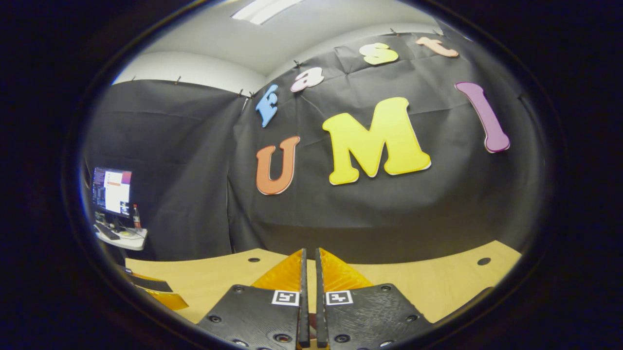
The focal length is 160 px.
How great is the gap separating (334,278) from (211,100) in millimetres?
1561

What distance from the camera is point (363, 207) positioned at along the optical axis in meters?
0.489

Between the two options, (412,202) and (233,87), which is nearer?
(412,202)

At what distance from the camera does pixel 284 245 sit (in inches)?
25.69

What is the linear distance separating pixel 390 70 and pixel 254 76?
191.1 centimetres

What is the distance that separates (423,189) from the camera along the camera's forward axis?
38.7cm

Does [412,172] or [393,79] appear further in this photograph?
[393,79]

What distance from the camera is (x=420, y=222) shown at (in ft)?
1.246

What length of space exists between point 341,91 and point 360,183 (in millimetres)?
513

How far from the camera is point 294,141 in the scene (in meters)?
0.744

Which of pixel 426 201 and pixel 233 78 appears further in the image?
pixel 233 78

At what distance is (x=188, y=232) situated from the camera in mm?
710

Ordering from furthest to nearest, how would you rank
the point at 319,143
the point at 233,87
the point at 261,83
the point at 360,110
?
1. the point at 261,83
2. the point at 233,87
3. the point at 319,143
4. the point at 360,110

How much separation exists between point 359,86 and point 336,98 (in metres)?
0.132

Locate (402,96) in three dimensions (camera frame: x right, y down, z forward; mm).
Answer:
(349, -368, 451)

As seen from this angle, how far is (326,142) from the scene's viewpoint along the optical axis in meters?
0.633

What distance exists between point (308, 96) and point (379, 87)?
1.302ft

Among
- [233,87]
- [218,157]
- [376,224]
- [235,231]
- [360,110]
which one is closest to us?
[376,224]

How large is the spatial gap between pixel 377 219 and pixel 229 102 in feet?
5.047

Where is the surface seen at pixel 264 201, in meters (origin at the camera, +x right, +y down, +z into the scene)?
(-0.255, 0.131, 0.786)

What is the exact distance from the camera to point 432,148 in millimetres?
379

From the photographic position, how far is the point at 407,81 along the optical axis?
0.437 meters

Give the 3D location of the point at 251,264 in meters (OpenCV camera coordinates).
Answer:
(-0.259, 0.406, 0.528)
